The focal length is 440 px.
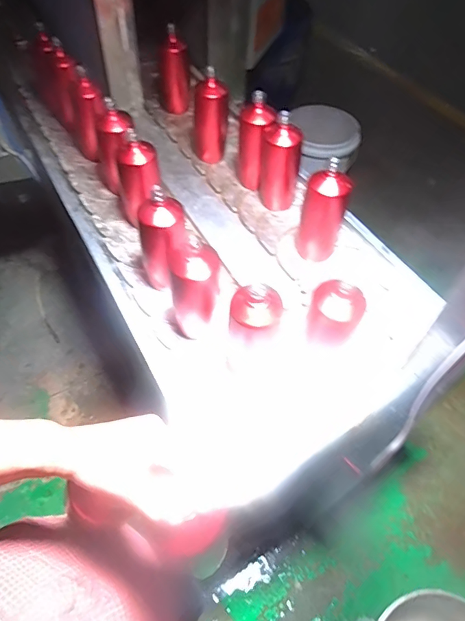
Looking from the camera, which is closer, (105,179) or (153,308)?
(153,308)

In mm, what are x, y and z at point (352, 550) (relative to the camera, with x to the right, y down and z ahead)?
(334, 669, 1224)

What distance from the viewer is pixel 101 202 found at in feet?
3.24

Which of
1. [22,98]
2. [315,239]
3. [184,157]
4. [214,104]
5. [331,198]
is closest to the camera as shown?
[331,198]

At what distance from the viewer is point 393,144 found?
86.24 inches

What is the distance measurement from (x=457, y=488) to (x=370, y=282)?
845 millimetres

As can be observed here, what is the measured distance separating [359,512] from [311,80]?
1833mm

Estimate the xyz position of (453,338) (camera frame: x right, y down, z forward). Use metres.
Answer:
(0.210, 0.026, 0.417)

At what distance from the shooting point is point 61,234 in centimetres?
181.6

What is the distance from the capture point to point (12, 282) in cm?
175.9

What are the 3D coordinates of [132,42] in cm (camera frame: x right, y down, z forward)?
(-24.6, -65.3, 107.2)

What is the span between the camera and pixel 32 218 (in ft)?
5.70

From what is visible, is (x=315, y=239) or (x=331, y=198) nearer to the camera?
(x=331, y=198)

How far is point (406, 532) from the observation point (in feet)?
4.13

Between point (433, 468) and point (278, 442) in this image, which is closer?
point (278, 442)

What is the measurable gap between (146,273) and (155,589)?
60.4 cm

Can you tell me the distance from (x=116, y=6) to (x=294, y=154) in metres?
0.55

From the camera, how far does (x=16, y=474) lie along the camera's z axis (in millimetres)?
354

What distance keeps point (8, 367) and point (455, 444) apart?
1.52 metres

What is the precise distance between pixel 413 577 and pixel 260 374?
33.24 inches

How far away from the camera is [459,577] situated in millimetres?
1208

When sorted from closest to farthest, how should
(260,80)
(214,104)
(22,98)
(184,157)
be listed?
1. (214,104)
2. (184,157)
3. (22,98)
4. (260,80)

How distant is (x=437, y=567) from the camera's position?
1.22 m
